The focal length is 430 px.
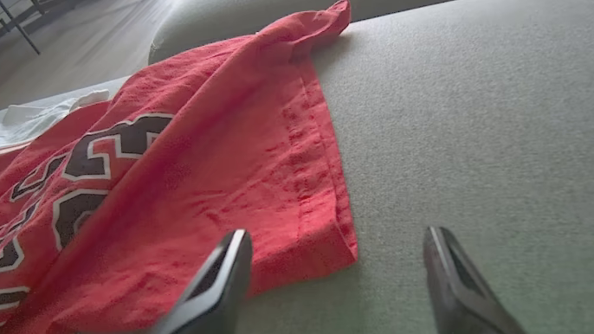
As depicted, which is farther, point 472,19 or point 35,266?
point 472,19

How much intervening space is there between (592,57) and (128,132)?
0.856 ft

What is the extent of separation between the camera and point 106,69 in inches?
68.61

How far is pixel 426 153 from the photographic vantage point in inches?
8.10

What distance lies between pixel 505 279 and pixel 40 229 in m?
0.210

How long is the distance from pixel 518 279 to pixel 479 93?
117 mm

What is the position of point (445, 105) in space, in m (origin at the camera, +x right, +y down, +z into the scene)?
(0.081, -0.033, 0.230)

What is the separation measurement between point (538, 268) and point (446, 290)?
0.279 feet

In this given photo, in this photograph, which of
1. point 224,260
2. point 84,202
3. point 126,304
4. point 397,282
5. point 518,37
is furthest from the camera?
point 518,37

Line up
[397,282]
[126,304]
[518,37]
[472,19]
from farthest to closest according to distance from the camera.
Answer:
[472,19], [518,37], [126,304], [397,282]

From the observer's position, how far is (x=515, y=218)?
164 millimetres

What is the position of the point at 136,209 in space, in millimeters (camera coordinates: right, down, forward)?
(-86, 24, 236)

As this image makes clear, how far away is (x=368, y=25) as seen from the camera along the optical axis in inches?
14.01

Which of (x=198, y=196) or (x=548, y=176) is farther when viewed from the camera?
(x=198, y=196)

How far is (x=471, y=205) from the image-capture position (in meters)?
0.175

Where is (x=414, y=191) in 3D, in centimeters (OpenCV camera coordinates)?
(5.3, 1.1, 19.1)

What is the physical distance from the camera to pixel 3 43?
2.671 m

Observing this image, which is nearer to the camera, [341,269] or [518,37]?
[341,269]

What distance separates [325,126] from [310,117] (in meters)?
0.013

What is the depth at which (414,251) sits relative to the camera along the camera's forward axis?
0.550 feet

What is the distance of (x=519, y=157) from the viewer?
0.612 ft

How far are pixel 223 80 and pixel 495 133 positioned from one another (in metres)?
0.165

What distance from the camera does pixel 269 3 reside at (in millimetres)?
581
